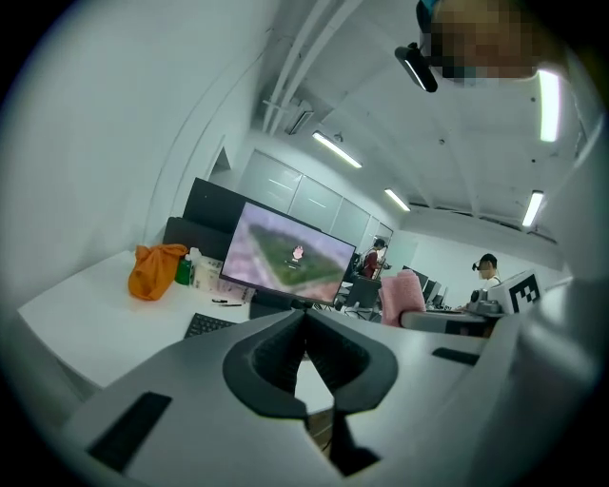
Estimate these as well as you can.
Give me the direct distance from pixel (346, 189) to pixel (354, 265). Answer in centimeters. 218.9cm
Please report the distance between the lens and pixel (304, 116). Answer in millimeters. 2100mm
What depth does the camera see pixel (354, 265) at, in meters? 2.273m
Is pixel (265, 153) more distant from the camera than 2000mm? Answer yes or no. yes
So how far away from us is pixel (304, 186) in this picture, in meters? 3.118m
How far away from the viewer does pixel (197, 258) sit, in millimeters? 542mm
